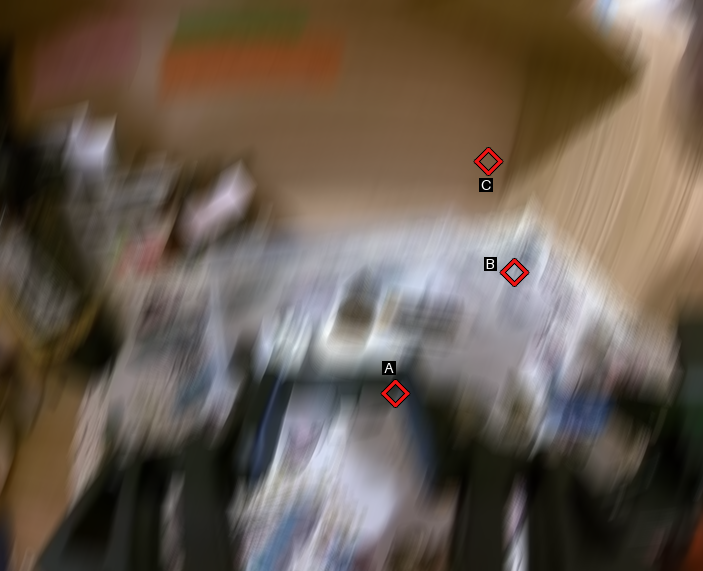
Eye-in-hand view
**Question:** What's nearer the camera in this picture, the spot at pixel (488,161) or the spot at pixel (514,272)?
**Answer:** spot at pixel (514,272)

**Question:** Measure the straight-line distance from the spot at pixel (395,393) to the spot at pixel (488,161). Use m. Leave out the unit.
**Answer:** 0.470

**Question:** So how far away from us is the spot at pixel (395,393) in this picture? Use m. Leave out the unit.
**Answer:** 0.114

